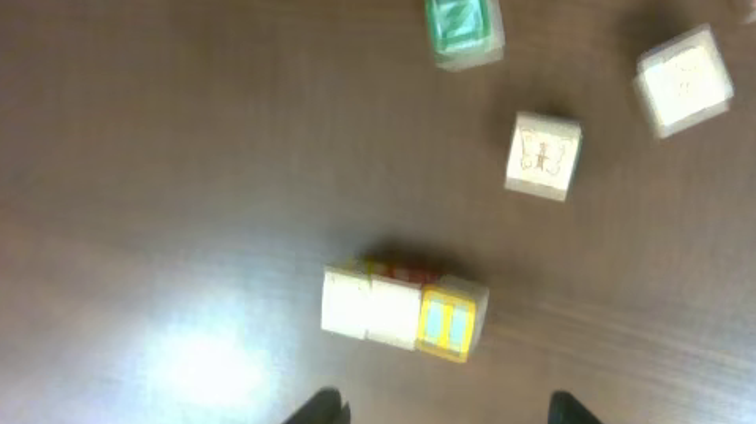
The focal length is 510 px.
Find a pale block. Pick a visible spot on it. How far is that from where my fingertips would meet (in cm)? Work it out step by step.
Where the fingertips would meet: pixel (441, 416), depth ≈ 9.5 cm
Pale block: pixel (546, 136), depth ≈ 24.6 cm
Forward = object depth - fingertip depth = 24.6 - 9.5 = 15.1 cm
Right of the fingertips ≈ 5.0 cm
Down from the fingertips ≈ -7.9 cm
Straight-line distance = sqrt(forward^2 + right^2 + down^2) = sqrt(15.1^2 + 5.0^2 + (-7.9)^2) = 17.8 cm
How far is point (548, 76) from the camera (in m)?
0.270
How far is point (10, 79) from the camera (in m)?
0.392
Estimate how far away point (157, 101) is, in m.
0.352
